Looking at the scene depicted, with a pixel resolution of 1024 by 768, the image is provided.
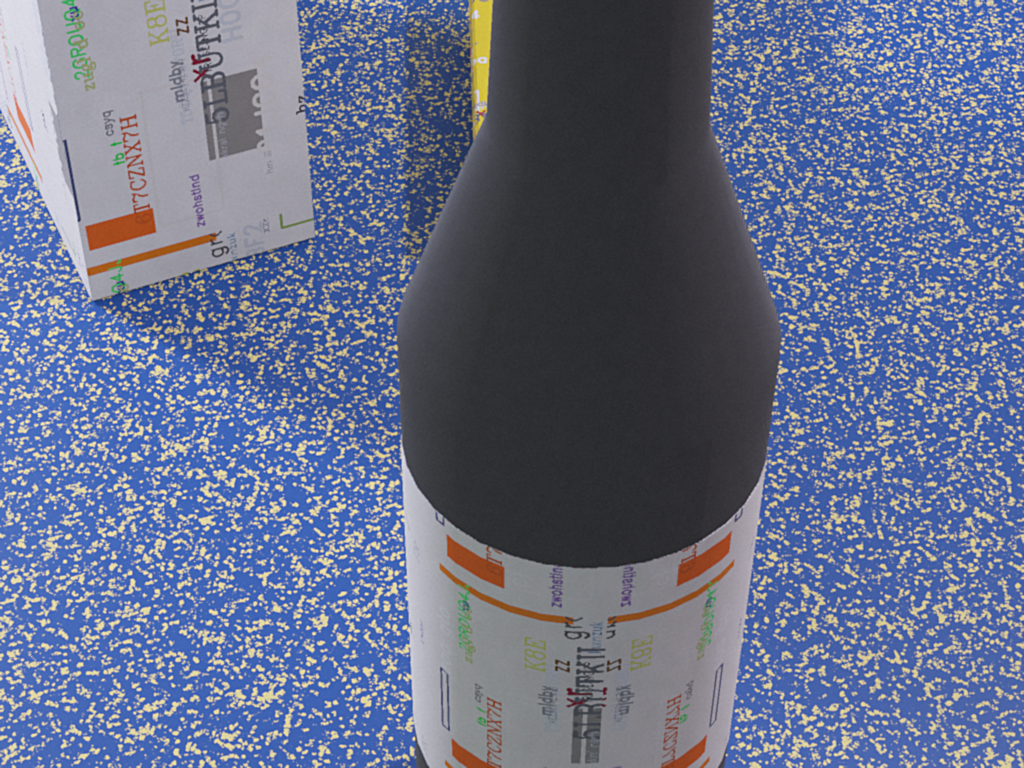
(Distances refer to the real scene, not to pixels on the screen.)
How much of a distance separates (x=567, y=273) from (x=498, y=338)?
0.051ft

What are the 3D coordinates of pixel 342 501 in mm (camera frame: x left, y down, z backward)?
(40, 28, -478)

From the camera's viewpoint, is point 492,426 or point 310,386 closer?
point 492,426

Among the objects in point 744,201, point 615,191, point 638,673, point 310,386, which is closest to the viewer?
point 615,191

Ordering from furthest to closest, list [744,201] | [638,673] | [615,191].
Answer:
1. [744,201]
2. [638,673]
3. [615,191]

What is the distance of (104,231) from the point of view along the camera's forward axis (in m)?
0.514

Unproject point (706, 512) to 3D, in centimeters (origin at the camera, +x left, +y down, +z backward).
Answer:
(-3.0, 2.0, -31.3)

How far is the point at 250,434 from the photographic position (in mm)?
493

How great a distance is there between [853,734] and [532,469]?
161 millimetres

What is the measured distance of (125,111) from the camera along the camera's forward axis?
493mm

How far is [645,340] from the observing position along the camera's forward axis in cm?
28.9

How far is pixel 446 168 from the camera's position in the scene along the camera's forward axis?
1.865 feet

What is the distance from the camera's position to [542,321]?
0.289 m

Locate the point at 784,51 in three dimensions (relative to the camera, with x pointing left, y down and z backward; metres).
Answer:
(-0.082, -0.100, -0.610)

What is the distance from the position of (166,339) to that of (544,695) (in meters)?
0.214

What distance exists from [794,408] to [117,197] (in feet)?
0.578

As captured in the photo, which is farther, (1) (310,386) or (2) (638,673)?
(1) (310,386)

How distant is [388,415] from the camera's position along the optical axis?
49.8cm

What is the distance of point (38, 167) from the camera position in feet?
1.793

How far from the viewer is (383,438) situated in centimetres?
49.3

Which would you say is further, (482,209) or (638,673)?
(638,673)

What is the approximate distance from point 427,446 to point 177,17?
0.205 m
